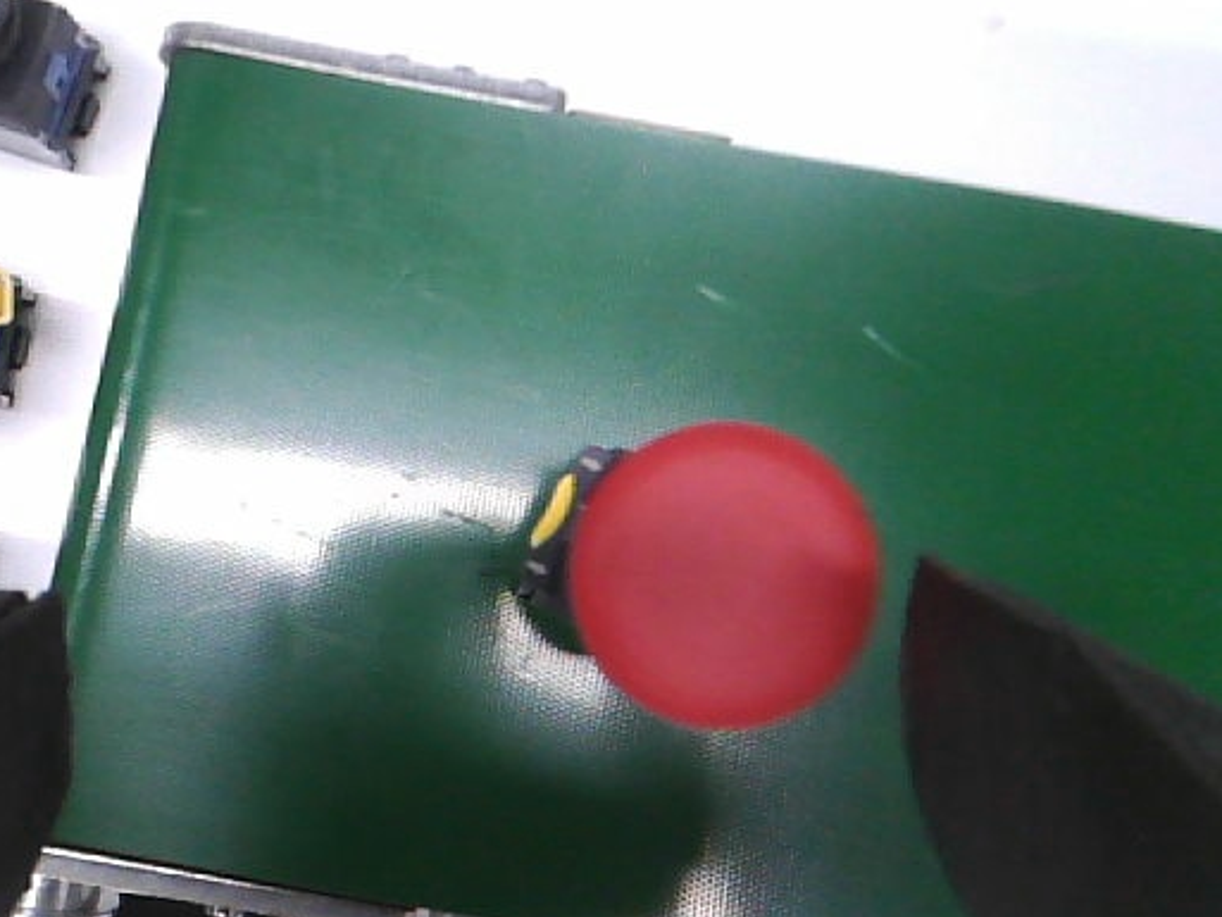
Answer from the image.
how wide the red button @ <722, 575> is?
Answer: ~41 mm
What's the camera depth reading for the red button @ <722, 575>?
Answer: ~151 mm
